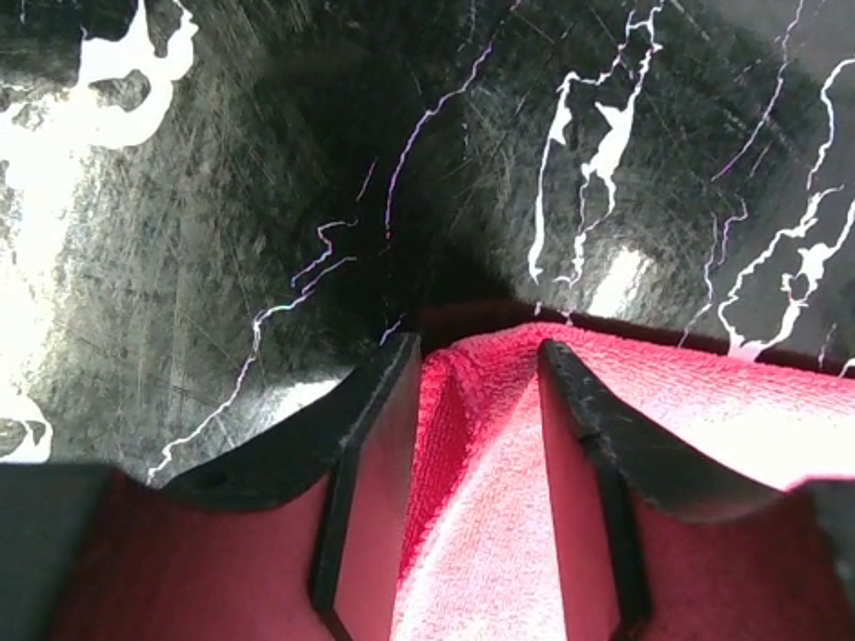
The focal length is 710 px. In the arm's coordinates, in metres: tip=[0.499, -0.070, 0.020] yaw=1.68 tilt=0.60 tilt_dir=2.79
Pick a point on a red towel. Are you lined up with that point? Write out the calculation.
Red towel: pixel (477, 609)
Where the gripper would land if lowered vertically: (473, 354)
Error right in the picture ≈ 0.003 m
Error up in the picture ≈ -0.075 m
Picture right, in the arm's axes = (cos(yaw), sin(yaw)) = (cos(1.68), sin(1.68)) = (-0.109, 0.994)
Picture up, in the arm's axes = (-sin(yaw), cos(yaw)) = (-0.994, -0.109)
Move = error right × picture right + error up × picture up = 0.003 × (-0.109, 0.994) + (-0.075) × (-0.994, -0.109) = (0.074, 0.011) m
New position = tip + move = (0.499, -0.070) + (0.074, 0.011) = (0.573, -0.059) m
Length of the move = √(0.074² + 0.011²) = 0.075 m
Lined up (within 0.02 m)? 0.075 ≥ 0.02, so no
